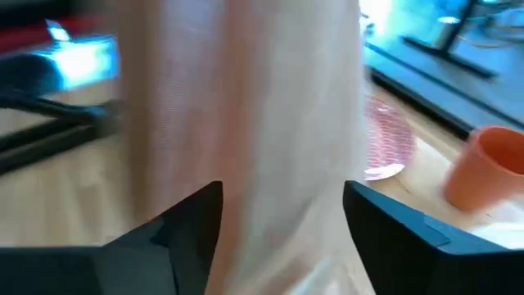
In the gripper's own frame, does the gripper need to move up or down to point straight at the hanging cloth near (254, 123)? up
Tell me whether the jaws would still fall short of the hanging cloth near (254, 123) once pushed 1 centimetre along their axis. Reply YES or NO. YES
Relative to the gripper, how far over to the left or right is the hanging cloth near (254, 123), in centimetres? left: 1.4 centimetres
